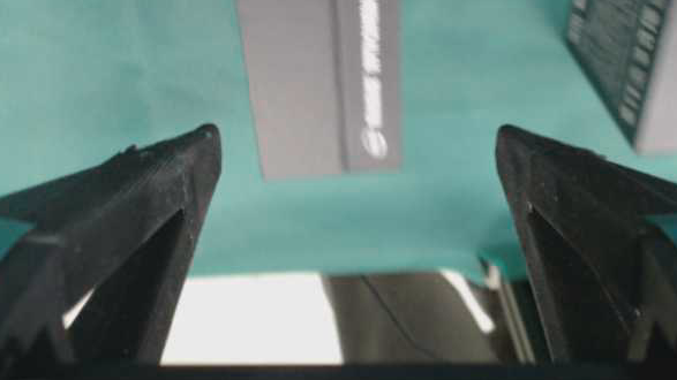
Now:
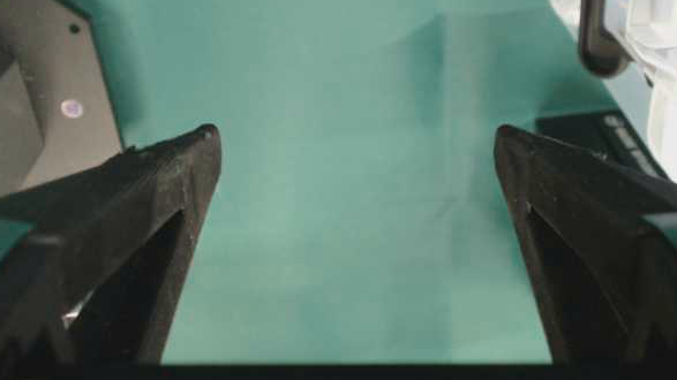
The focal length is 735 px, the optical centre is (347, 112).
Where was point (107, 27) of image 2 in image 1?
out of view
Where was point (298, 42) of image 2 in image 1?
out of view
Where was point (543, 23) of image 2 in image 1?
out of view
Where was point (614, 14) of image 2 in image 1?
out of view
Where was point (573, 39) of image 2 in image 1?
out of view
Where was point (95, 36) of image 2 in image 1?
out of view
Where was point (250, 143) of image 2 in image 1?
out of view
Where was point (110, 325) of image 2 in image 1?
on the gripper
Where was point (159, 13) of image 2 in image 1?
out of view
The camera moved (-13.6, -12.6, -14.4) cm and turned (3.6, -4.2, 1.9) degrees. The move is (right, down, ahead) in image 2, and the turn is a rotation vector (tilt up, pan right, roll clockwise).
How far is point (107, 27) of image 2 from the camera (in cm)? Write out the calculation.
Match in image 1: out of view, so can't triangulate
Depth by eye ~ 38.9 cm
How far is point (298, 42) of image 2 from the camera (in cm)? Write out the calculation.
Match in image 1: out of view, so can't triangulate
Depth by eye ~ 39.7 cm
